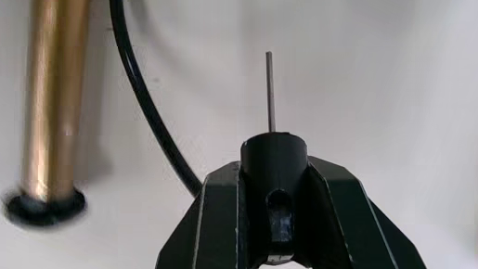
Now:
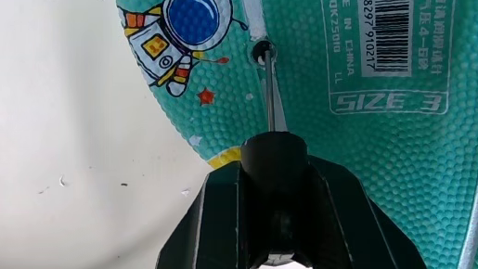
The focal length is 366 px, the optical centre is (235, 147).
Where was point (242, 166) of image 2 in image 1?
on the gripper
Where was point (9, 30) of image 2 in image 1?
out of view
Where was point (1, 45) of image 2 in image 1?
out of view
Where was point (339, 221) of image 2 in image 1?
on the gripper
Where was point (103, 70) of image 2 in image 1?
out of view
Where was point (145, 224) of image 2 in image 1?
out of view
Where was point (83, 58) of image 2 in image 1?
out of view
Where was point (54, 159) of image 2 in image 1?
out of view
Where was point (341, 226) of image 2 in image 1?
on the gripper
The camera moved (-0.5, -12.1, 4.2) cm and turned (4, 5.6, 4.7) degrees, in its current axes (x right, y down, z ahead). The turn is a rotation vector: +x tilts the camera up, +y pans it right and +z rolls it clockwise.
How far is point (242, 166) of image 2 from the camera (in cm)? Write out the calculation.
Match in image 1: it moves with the camera, so can't triangulate
Estimated depth ≈ 9.1 cm
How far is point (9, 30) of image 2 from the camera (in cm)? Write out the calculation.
Match in image 1: out of view, so can't triangulate
Estimated depth ≈ 11.8 cm
